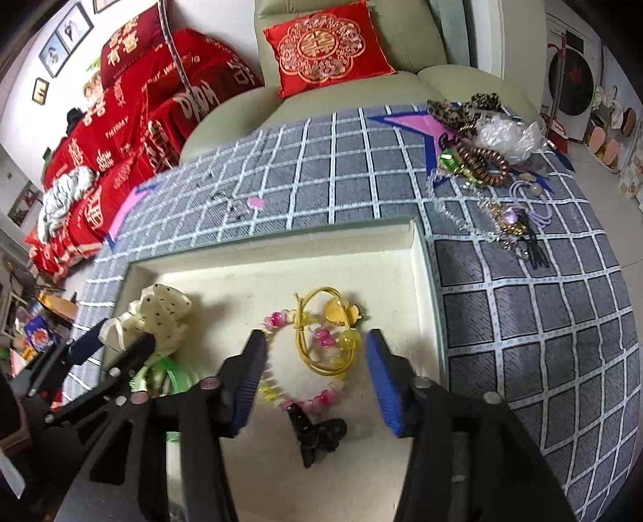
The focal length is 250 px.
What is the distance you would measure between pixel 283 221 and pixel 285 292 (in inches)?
2.98

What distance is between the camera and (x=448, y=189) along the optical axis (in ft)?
0.626

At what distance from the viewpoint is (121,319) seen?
147 millimetres

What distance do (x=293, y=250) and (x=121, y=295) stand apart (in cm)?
20.1

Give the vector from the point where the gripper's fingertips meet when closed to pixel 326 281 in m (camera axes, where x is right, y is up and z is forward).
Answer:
(0.008, 0.032, 0.051)

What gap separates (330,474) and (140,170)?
1.182 metres

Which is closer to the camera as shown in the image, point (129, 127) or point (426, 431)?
point (426, 431)

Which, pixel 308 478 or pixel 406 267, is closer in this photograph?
pixel 308 478

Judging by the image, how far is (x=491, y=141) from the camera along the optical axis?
166 millimetres

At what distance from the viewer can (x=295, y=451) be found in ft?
0.416

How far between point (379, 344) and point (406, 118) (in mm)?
299

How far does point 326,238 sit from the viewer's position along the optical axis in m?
0.171

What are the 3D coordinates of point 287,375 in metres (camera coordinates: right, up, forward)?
(-0.018, -0.066, 0.152)

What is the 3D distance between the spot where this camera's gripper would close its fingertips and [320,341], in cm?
2.4

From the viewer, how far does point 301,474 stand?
11.8cm

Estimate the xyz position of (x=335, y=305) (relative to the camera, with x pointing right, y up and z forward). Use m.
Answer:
(0.014, -0.020, 0.162)

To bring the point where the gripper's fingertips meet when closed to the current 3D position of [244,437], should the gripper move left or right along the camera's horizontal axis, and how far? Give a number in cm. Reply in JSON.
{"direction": "left", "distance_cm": 5.0}

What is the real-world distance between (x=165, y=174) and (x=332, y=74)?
0.618 metres

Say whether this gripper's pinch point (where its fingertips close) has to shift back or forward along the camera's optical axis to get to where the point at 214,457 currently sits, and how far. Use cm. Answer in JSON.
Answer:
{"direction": "back", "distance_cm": 8.4}

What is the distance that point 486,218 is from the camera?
16.7 cm

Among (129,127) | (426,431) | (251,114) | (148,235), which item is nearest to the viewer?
(426,431)

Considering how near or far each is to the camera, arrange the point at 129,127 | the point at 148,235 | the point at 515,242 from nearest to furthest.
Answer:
the point at 515,242, the point at 148,235, the point at 129,127

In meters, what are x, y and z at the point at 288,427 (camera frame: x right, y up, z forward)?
(-0.017, -0.098, 0.136)

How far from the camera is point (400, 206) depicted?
0.196m

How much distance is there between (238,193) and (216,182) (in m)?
0.062

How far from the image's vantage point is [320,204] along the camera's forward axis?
22.2cm
